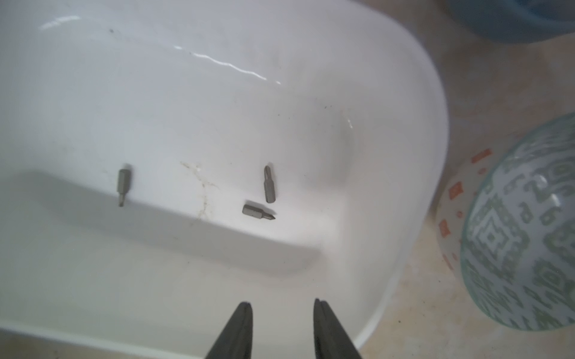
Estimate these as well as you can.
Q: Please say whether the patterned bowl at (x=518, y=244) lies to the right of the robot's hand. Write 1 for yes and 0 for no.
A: 1
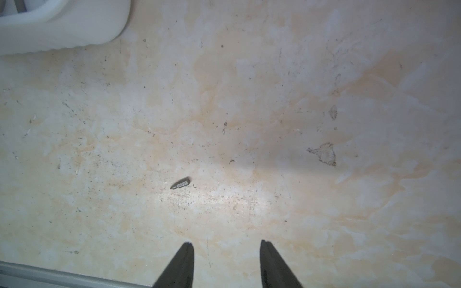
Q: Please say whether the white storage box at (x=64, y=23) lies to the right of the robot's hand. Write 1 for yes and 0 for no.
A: 0
